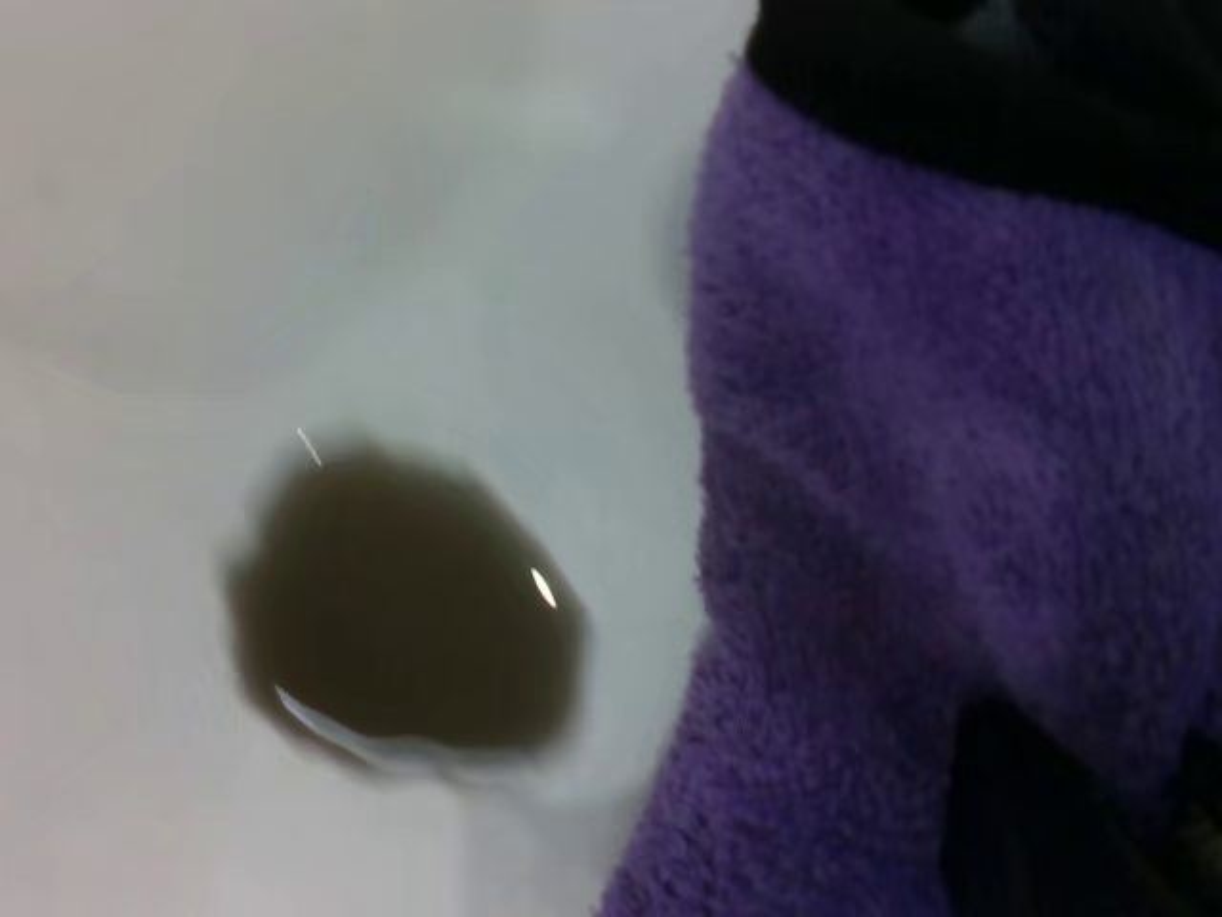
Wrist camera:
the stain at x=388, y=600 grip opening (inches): 1.6
